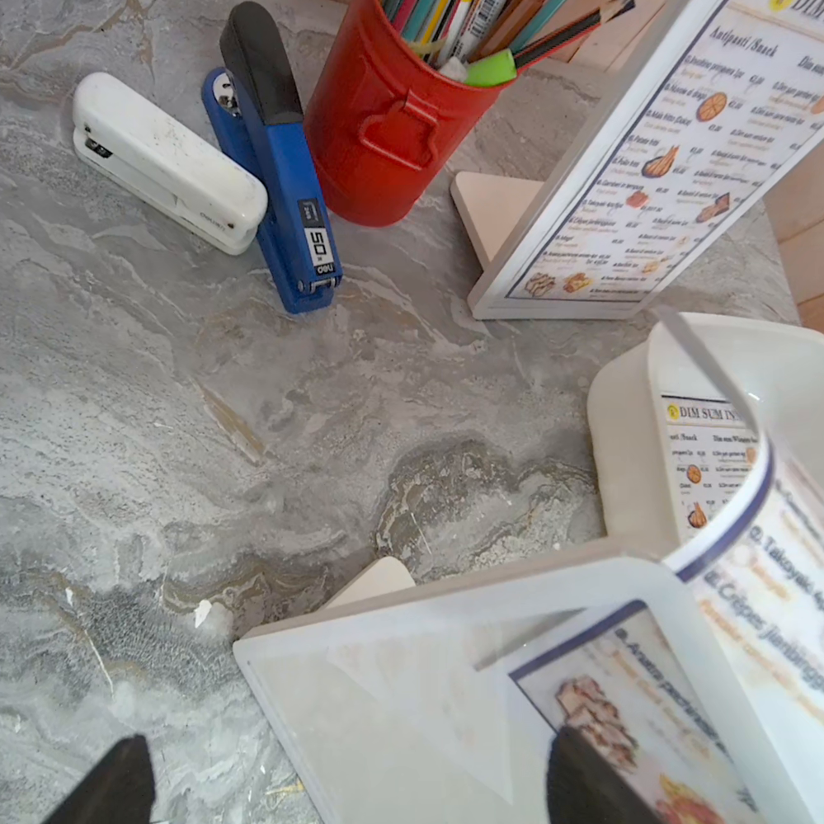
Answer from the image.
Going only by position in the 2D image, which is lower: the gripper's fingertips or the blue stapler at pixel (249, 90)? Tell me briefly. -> In the 2D image, the gripper's fingertips appear lower than the blue stapler at pixel (249, 90).
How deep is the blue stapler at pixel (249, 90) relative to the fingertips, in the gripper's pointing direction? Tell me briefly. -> 28 cm from the fingertips.
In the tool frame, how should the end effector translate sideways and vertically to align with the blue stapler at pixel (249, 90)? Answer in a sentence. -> In the tool frame, pointing the fingers straight at the blue stapler at pixel (249, 90) calls for a shift of 5 cm left and 11 cm up.
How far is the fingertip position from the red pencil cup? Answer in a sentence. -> The fingertips are 28 cm from the red pencil cup.
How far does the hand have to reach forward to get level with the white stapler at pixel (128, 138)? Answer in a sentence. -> I'd say 25 cm.
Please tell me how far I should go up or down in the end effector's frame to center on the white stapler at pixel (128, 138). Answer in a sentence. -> The up/down move of the end effector in its own frame that lines it up with the white stapler at pixel (128, 138) is 9 cm up.
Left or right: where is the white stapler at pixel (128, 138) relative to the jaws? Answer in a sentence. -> Pretty sure it's left.
